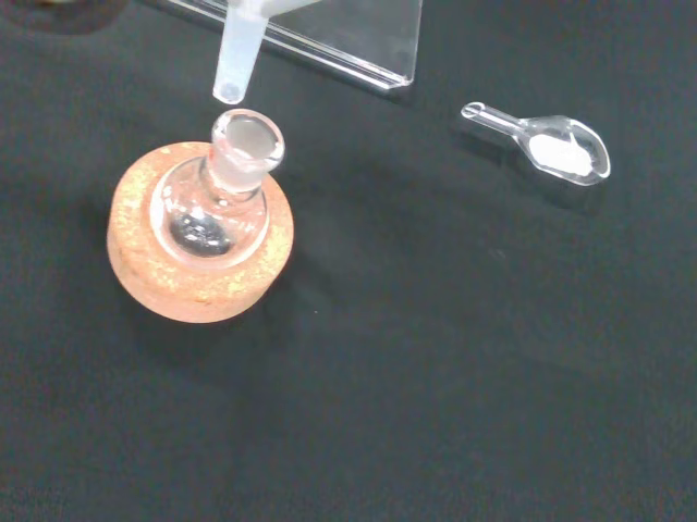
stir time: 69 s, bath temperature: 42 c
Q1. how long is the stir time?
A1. the stir time is 69 s.

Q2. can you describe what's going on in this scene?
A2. a small clear glass flask sits in a round cork-coloured ring on a dark surface, with a whitish plastic piece just above its neck. off to the right there's a clear scoop-shaped dish with something white in it. part of a clear panel shows along the top edge.

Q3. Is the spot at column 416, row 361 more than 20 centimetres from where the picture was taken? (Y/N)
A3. Y

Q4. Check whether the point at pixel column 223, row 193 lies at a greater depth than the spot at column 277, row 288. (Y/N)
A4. N

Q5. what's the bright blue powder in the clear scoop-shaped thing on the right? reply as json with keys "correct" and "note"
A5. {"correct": false, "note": "the stuff in the clear scoop-shaped thing is white, not bright blue"}

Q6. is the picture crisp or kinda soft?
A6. a bit soft and grainy

